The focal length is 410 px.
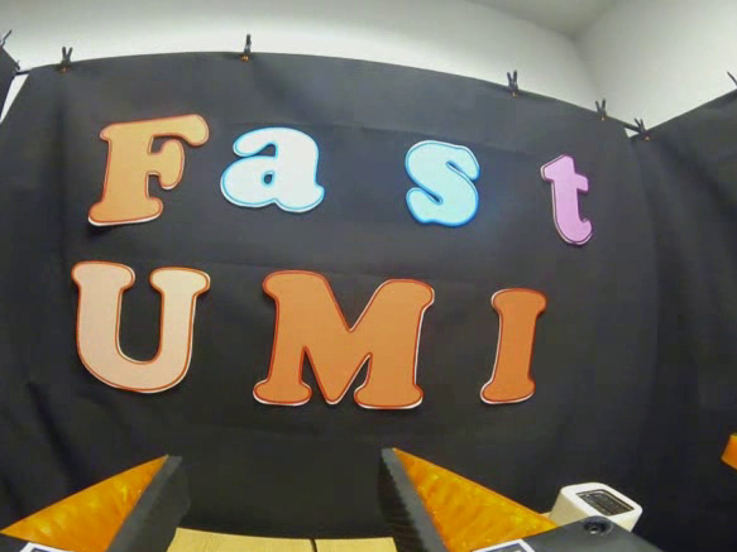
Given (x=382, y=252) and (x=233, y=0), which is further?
(x=233, y=0)

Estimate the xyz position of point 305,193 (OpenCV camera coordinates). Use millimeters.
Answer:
(-131, -201, 844)

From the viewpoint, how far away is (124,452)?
712mm

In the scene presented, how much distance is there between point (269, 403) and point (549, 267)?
0.740m

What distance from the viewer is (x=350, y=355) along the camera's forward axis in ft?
2.696

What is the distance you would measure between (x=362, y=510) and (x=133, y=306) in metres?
0.757

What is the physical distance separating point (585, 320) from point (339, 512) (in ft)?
2.625

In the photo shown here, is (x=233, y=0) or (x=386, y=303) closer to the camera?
(x=386, y=303)

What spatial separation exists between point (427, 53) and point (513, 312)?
1.264 metres

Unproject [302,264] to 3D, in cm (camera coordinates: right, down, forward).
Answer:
(-13.4, -2.6, 81.8)

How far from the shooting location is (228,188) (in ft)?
2.663

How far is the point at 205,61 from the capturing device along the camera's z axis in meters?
0.851

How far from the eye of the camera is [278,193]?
833 millimetres

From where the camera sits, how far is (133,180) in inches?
30.28

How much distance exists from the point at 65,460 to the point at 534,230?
130.8cm

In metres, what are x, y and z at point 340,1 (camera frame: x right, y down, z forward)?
(-0.029, -1.344, 1.378)

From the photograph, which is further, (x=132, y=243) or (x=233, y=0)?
(x=233, y=0)

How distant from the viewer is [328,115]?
883mm

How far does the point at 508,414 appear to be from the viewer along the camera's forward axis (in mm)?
852

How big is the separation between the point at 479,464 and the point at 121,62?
1482 millimetres

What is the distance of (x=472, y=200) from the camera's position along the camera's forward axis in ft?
2.962
